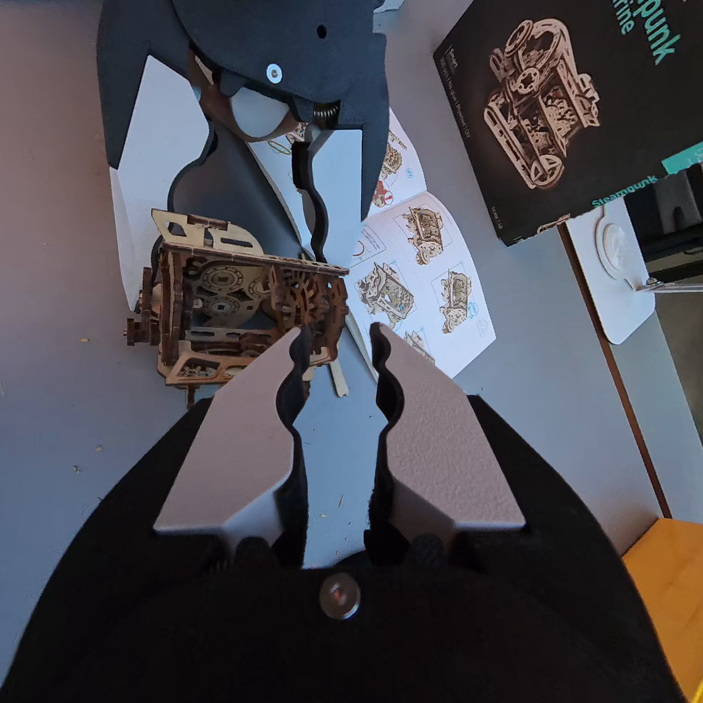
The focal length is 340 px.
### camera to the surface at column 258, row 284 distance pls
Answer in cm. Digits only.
17.0

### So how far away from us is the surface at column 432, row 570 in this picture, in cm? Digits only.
5.3

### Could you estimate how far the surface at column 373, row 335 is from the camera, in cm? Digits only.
13.0

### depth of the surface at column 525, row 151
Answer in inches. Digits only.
11.9

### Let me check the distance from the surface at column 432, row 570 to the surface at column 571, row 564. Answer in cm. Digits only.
2.5

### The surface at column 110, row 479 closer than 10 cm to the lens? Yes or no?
no

